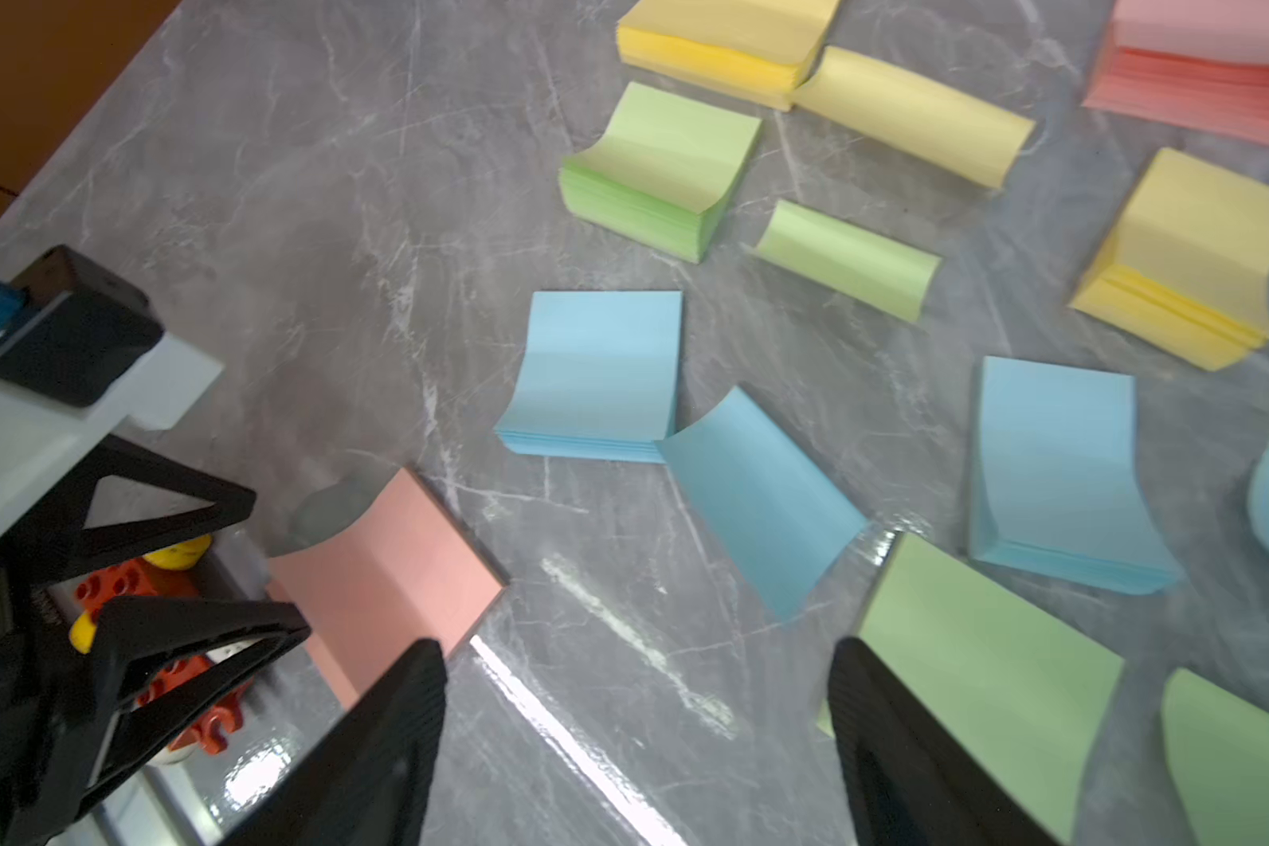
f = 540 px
Question: Quick one: the blue page near (762, 497) narrower than 8 cm?
Answer: yep

Question: Should the pink page near (391, 583) go left or right if it is to be horizontally centred in this photo?
Answer: right

Question: Which side is the blue page near (762, 497) on compared to the pink page near (391, 583) in the image, right or left?
Answer: right

